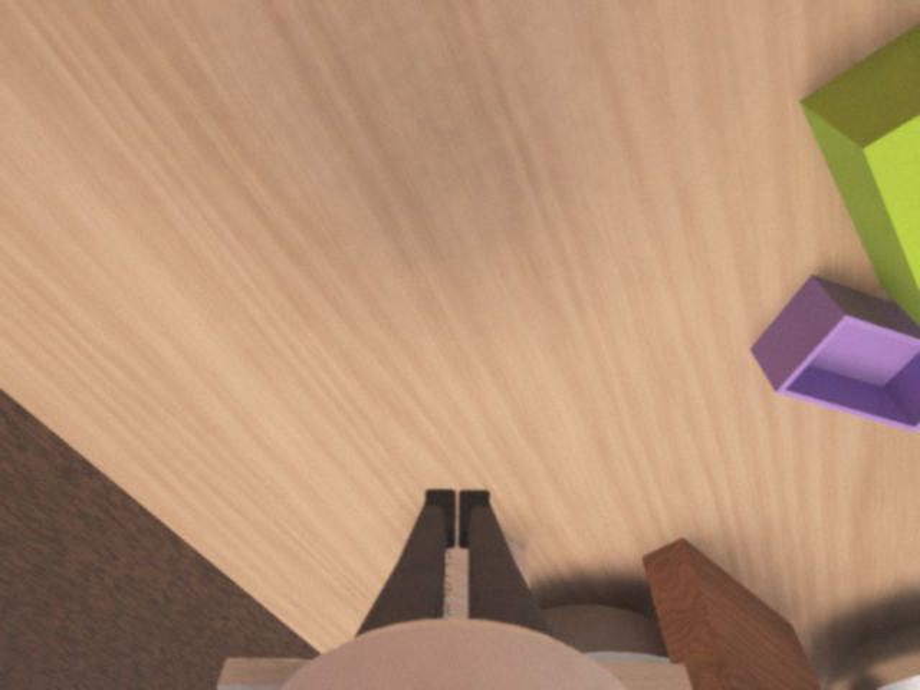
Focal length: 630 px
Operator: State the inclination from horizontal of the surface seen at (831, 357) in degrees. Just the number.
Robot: 0
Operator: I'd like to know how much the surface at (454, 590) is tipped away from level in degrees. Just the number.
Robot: 90
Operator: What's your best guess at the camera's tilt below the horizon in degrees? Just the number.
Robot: 51
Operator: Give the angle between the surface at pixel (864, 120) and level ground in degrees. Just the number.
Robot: 90
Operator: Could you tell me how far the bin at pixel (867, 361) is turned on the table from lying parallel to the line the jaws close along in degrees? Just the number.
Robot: 19
